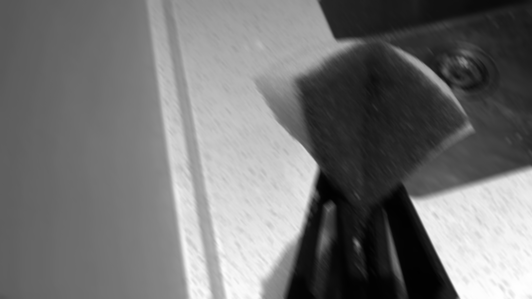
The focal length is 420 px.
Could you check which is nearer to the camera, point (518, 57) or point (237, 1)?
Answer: Point (237, 1)
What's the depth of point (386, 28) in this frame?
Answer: Roughly 727 mm
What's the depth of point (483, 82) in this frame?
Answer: Roughly 662 mm
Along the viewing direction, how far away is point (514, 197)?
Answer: Roughly 309 mm
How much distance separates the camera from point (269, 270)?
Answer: Roughly 301 mm
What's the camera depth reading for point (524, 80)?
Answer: Roughly 654 mm
